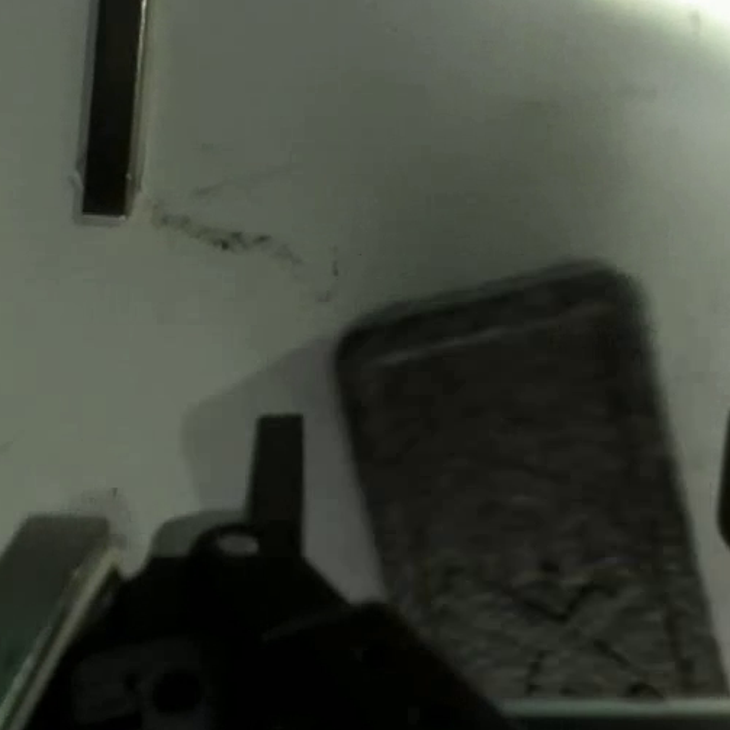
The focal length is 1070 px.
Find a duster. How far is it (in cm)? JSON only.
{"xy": [505, 376], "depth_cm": 20.8}
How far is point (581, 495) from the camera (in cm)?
20.4
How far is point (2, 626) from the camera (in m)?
0.104
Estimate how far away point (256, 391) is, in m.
0.218
